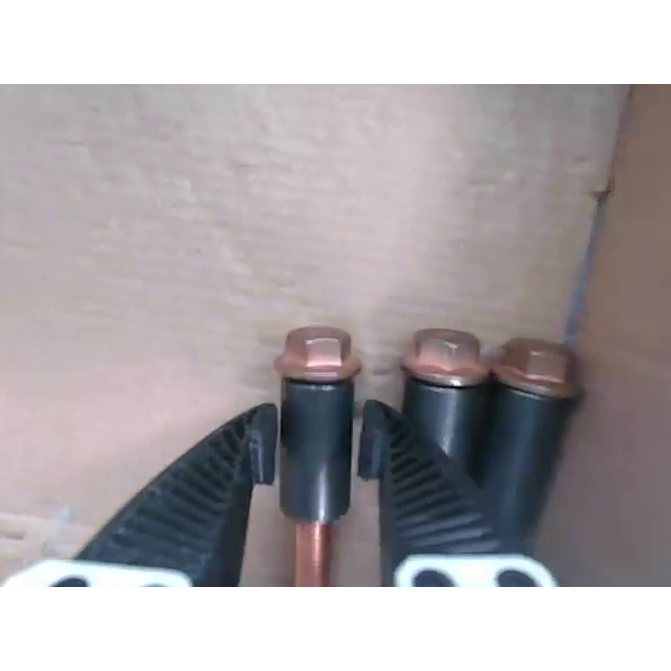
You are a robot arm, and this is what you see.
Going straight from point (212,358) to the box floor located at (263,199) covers 5 cm.
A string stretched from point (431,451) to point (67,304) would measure 11 cm.
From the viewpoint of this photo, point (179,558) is 8 cm away.
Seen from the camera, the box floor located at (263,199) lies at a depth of 14 cm.
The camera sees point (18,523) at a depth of 16 cm.
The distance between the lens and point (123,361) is 15 cm.
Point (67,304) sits 15 cm from the camera.
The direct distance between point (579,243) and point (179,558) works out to 12 cm.
